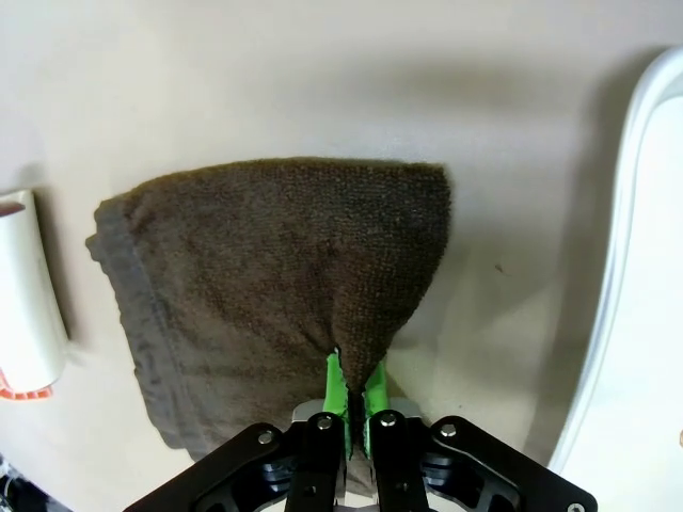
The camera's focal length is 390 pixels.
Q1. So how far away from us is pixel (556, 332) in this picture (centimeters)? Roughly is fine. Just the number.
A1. 13

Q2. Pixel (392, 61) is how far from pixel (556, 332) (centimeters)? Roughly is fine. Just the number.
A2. 12

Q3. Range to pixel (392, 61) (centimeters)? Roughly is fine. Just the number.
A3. 12

